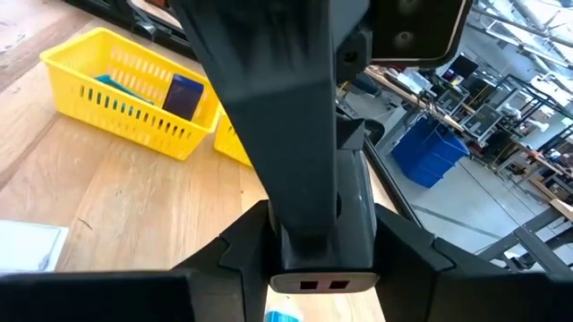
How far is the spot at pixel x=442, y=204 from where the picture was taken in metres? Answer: 3.07
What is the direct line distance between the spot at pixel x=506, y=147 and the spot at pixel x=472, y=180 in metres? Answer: 1.01
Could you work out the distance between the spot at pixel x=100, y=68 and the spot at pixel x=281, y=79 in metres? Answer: 0.36
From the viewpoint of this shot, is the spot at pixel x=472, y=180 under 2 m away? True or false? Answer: false
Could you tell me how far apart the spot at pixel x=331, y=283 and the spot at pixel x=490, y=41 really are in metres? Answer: 5.72
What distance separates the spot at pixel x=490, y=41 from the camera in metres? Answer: 4.47
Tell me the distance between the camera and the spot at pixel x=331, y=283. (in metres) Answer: 0.08
